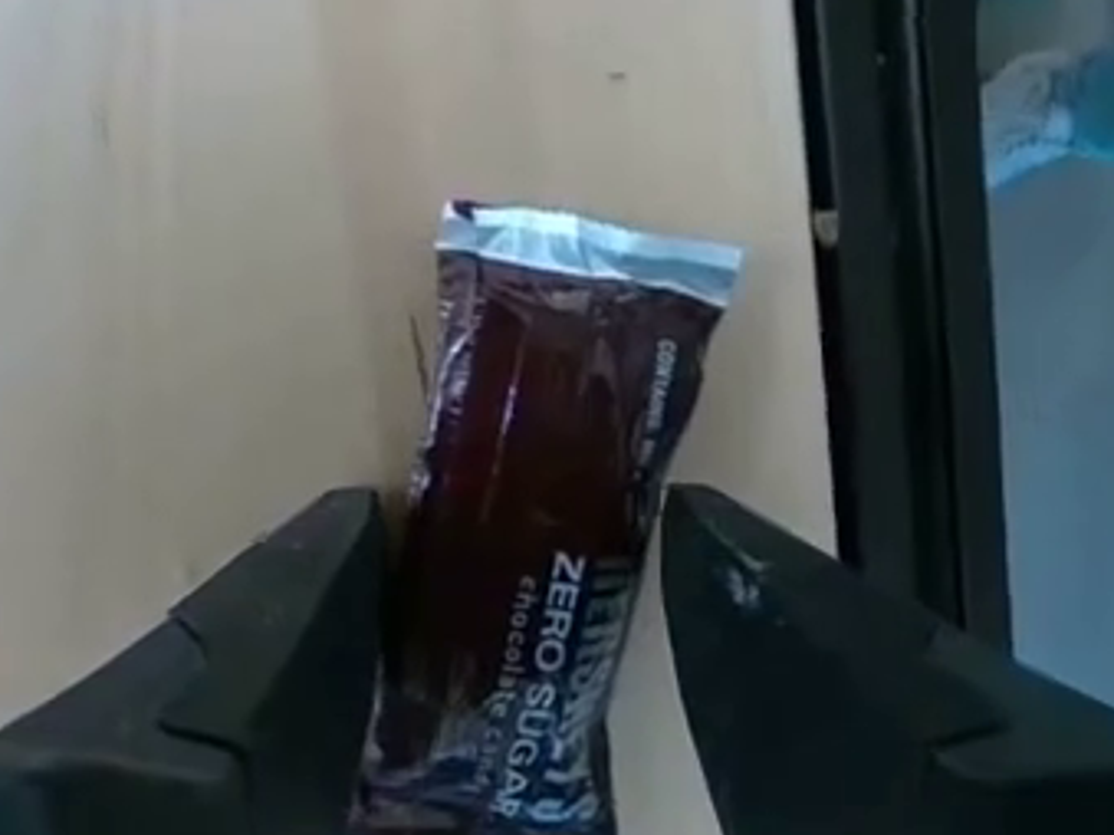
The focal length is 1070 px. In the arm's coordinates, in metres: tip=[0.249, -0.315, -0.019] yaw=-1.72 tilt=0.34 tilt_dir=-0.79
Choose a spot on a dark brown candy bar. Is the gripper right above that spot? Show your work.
Dark brown candy bar: pixel (530, 544)
Where the gripper would land: (529, 539)
Error right in the image ~ -0.005 m
Error up in the image ~ 0.003 m
Image right, in the arm's axes = (cos(yaw), sin(yaw)) = (cos(-1.72), sin(-1.72)) = (-0.149, -0.989)
Image up, in the arm's axes = (-sin(yaw), cos(yaw)) = (0.989, -0.149)
Move = error right * image right + error up * image up = -0.005 * (-0.149, -0.989) + 0.003 * (0.989, -0.149) = (0.004, 0.004) m
New position = tip + move = (0.249, -0.315) + (0.004, 0.004) = (0.253, -0.311) m
Length of the move = sqrt(0.004**2 + 0.004**2) = 0.006 m
Lined up (within 0.02 m)? 0.006 < 0.02, so yes
